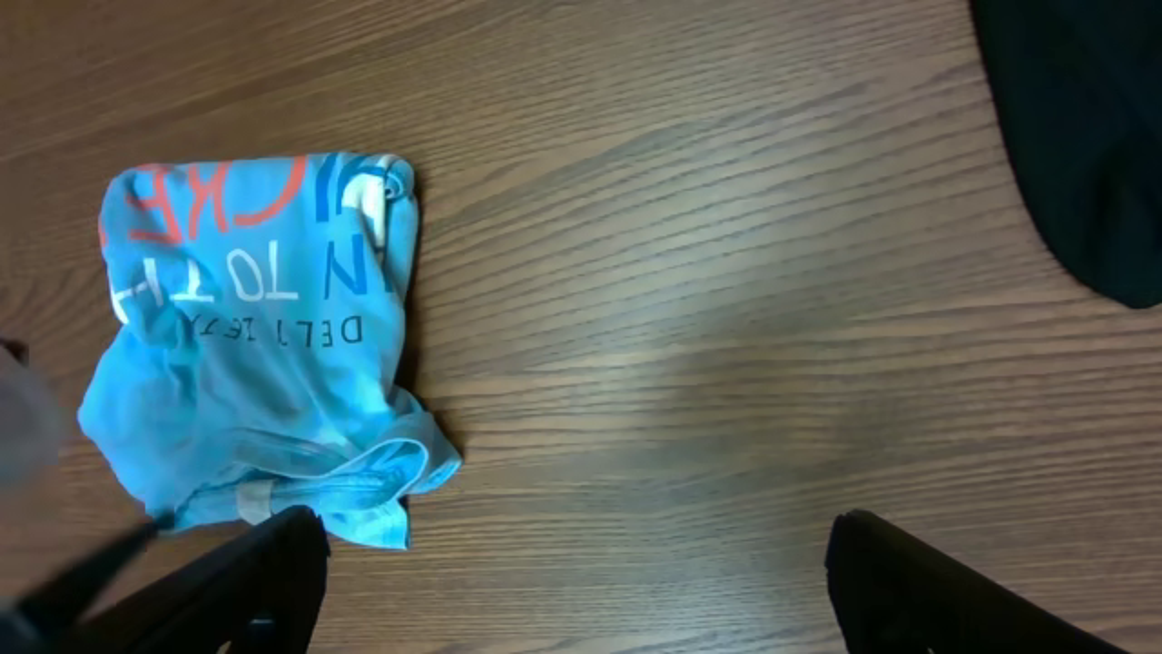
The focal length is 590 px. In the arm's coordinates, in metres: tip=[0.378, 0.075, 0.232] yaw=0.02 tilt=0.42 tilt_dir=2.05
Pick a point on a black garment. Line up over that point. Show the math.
Black garment: pixel (1090, 148)
Spot straight below the gripper: (662, 366)
Error right in the image ≈ 0.197 m
Error up in the image ≈ 0.110 m
Image right, in the arm's axes = (cos(yaw), sin(yaw)) = (cos(0.02), sin(0.02)) = (1.000, 0.020)
Image up, in the arm's axes = (-sin(yaw), cos(yaw)) = (-0.020, 1.000)
Move = error right * image right + error up * image up = 0.197 * (1.000, 0.020) + 0.110 * (-0.020, 1.000) = (0.195, 0.114) m
Target = tip + move = (0.378, 0.075) + (0.195, 0.114) = (0.573, 0.189) m
Length of the move = sqrt(0.195^2 + 0.114^2) = 0.226 m
Already lined up (within 0.02 m)? 0.226 >= 0.02, so no
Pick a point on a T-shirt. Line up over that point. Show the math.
T-shirt: pixel (255, 364)
Spot straight below the gripper: (662, 366)
Error right in the image ≈ -0.230 m
Error up in the image ≈ -0.001 m
Image right, in the arm's axes = (cos(yaw), sin(yaw)) = (cos(0.02), sin(0.02)) = (1.000, 0.020)
Image up, in the arm's axes = (-sin(yaw), cos(yaw)) = (-0.020, 1.000)
Move = error right * image right + error up * image up = -0.230 * (1.000, 0.020) + (-0.001) * (-0.020, 1.000) = (-0.230, -0.006) m
Target = tip + move = (0.378, 0.075) + (-0.230, -0.006) = (0.148, 0.069) m
Length of the move = sqrt((-0.230)^2 + (-0.006)^2) = 0.230 m
Already lined up (within 0.02 m)? 0.230 >= 0.02, so no
